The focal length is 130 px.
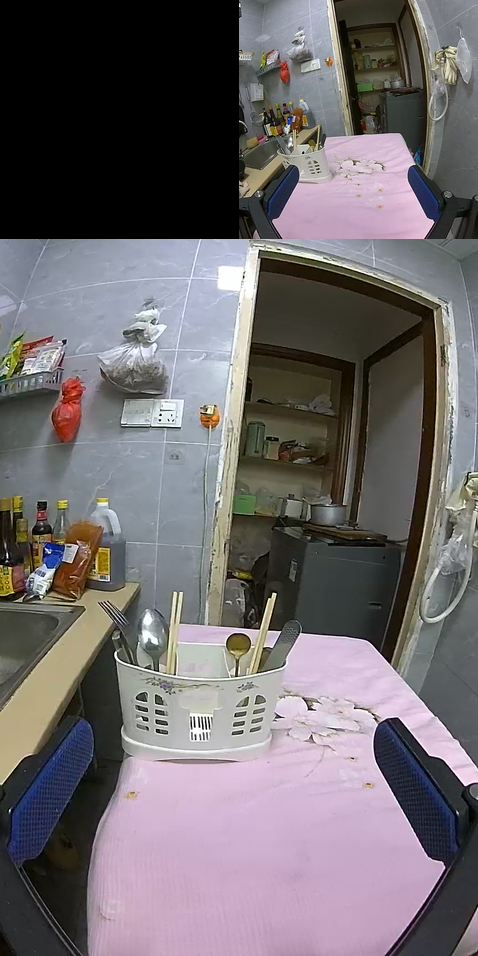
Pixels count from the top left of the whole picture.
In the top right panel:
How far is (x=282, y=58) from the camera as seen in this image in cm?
92.9

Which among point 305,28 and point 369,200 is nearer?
point 369,200

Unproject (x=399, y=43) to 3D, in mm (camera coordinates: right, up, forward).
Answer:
(704, 1287, 1835)

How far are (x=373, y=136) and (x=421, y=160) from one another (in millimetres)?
867

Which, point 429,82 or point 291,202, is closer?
point 291,202

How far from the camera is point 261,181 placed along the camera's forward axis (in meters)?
0.380

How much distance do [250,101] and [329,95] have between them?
71.4 cm

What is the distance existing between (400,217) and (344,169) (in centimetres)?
29.0

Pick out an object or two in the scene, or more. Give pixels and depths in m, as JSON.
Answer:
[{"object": "caddy", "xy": [309, 166], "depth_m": 0.383}]

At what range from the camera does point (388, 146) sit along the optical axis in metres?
0.600

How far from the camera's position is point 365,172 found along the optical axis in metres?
0.434

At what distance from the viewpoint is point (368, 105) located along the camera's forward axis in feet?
7.156

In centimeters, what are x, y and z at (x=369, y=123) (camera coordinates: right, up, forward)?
(16.4, -5.5, 196.4)

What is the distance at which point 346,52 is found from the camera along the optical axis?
5.509 feet

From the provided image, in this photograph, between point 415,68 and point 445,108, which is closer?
point 445,108

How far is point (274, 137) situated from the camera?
2.990ft

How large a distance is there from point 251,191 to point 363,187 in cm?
44.2

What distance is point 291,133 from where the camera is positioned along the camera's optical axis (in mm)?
938
